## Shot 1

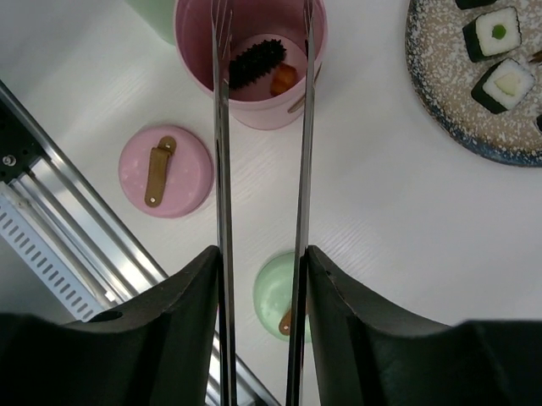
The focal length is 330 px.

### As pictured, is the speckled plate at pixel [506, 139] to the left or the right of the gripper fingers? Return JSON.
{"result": "right"}

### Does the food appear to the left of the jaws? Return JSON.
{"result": false}

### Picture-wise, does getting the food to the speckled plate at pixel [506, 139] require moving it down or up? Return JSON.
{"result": "down"}

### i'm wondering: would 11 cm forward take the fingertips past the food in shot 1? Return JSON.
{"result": false}

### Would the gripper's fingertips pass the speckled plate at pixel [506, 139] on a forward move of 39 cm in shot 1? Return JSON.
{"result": true}

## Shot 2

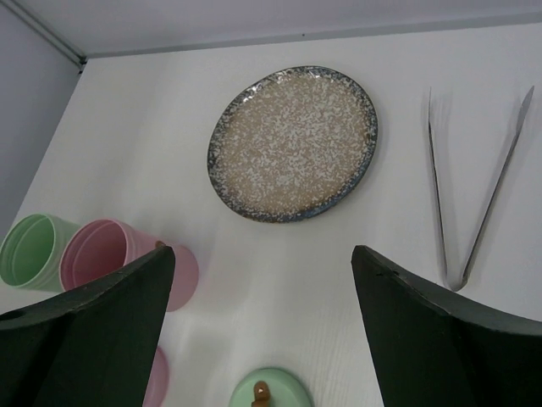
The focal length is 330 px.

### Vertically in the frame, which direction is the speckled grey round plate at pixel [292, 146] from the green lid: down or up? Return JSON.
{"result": "up"}

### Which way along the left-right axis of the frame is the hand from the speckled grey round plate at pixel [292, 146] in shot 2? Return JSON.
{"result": "left"}

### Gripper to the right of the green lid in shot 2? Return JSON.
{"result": false}

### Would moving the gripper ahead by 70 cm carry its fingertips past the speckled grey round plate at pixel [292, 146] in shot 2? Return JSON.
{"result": true}

